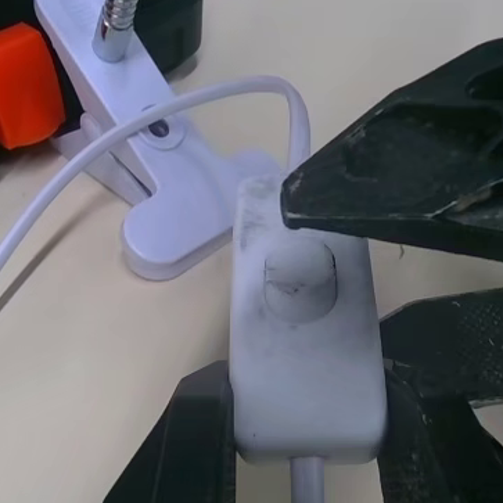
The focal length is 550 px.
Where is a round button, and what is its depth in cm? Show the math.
Pixel: (301, 280)
Edge pixels: (263, 281), (336, 281)
Span in pixels = 336 - 263 = 73 px
Real span: about 1.1 cm
Depth = focal length * real span / span in pixels = 550 * 1.1 / 73 = 8.3 cm
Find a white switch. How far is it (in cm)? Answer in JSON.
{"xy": [306, 360], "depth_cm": 8.2}
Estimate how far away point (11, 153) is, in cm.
23.2
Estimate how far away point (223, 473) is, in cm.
6.9
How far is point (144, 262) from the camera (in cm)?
18.8
